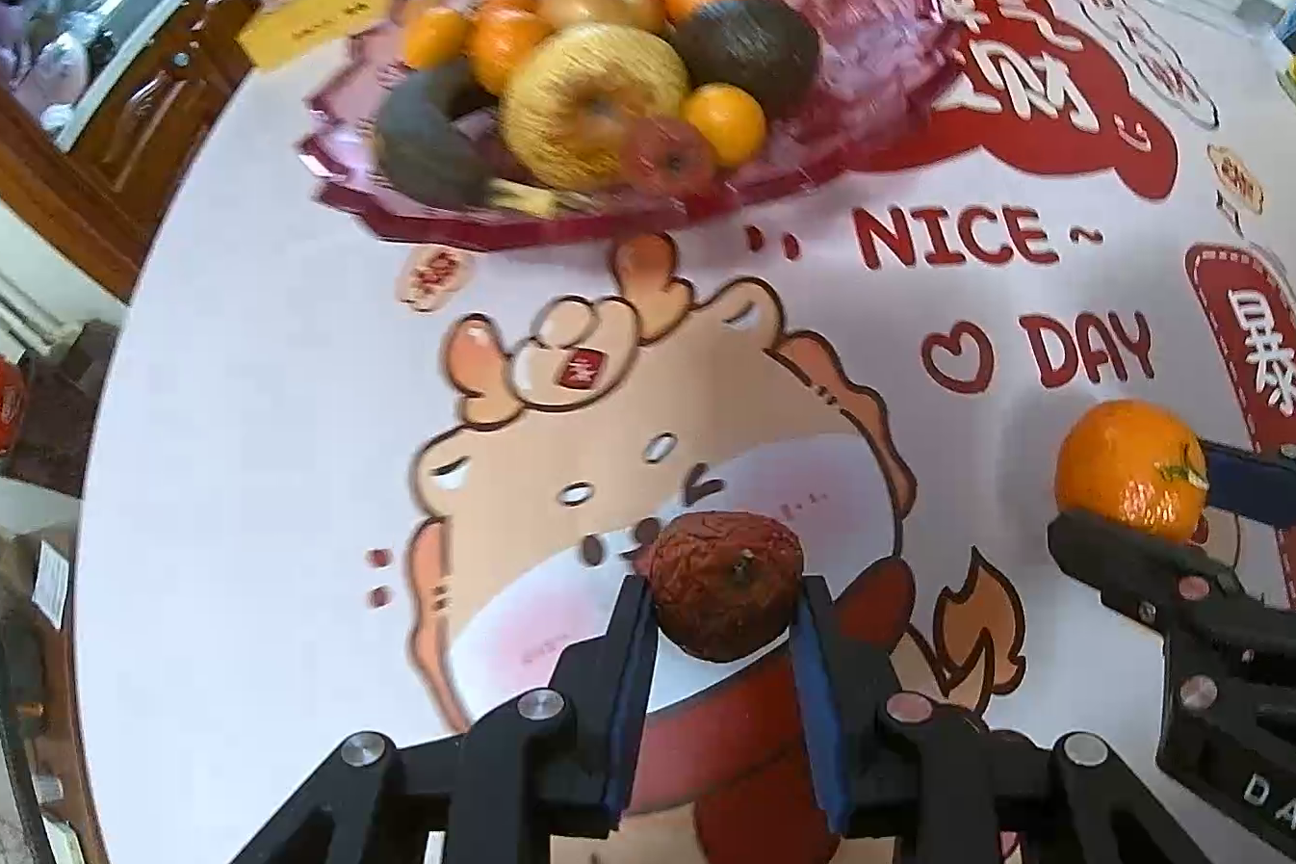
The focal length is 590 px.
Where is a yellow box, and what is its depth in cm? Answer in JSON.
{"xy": [331, 11], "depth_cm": 30.0}
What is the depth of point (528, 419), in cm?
20.4
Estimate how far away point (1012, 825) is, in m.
0.062
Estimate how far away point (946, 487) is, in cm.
19.0
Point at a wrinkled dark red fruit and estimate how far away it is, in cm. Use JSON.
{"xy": [725, 582], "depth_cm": 10.9}
